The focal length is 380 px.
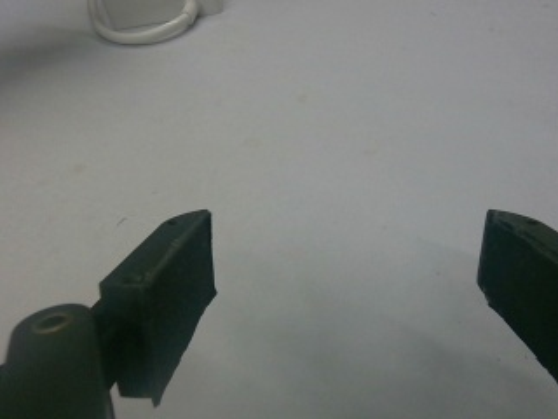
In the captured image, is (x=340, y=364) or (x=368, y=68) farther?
(x=368, y=68)

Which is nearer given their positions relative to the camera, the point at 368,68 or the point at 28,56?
the point at 368,68

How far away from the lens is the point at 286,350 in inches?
4.67

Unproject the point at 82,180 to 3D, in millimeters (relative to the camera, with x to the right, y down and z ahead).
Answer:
(-94, -14, 192)

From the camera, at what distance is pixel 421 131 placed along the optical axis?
0.580 ft

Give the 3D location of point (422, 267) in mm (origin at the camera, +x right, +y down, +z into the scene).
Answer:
(51, 21, 129)

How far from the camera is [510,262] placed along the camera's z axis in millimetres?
80

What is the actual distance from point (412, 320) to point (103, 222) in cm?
13.2

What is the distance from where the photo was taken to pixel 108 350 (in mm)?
65

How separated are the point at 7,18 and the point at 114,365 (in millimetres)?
457

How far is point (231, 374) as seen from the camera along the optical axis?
117mm

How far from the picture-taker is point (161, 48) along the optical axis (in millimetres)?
286

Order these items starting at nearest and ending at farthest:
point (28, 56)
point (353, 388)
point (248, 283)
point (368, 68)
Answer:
point (353, 388), point (248, 283), point (368, 68), point (28, 56)

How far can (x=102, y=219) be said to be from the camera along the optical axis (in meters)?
0.172

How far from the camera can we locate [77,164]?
202 millimetres

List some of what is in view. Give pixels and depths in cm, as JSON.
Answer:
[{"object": "bare counter", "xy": [335, 131], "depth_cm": 18.7}]

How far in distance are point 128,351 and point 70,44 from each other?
328mm

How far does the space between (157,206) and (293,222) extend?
0.062 metres
